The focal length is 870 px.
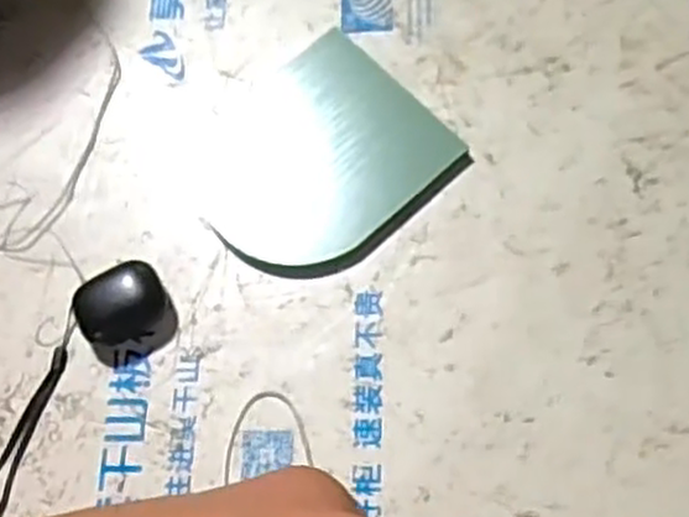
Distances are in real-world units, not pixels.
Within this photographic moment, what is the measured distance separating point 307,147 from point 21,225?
22.1 cm

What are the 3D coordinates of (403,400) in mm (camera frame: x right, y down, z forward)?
(40, 95, 584)

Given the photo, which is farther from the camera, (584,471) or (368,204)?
(368,204)

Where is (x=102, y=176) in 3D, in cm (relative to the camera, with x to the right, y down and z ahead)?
(-18.3, -6.2, 65.7)

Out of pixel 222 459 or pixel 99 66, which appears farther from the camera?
pixel 99 66

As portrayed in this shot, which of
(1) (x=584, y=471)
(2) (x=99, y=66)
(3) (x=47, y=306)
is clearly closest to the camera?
(1) (x=584, y=471)

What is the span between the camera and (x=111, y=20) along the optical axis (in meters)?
0.704

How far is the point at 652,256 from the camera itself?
60.0 cm

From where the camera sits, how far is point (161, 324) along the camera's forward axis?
614 millimetres

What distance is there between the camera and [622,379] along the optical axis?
1.896ft

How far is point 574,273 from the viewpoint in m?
0.598

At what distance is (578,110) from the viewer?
0.641 metres

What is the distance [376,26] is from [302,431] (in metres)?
0.316

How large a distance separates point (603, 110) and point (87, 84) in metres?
0.394

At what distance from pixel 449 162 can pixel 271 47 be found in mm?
172

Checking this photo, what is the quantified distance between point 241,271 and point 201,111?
0.439 ft

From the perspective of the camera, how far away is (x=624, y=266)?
598 mm

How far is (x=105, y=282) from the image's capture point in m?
0.610

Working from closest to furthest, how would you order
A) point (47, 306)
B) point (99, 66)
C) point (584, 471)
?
point (584, 471)
point (47, 306)
point (99, 66)

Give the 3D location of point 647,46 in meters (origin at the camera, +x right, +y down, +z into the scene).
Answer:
(0.226, -0.159, 0.652)

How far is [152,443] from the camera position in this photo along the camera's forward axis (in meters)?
0.591

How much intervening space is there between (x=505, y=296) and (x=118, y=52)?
0.357 meters

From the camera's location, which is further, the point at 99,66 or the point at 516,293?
the point at 99,66
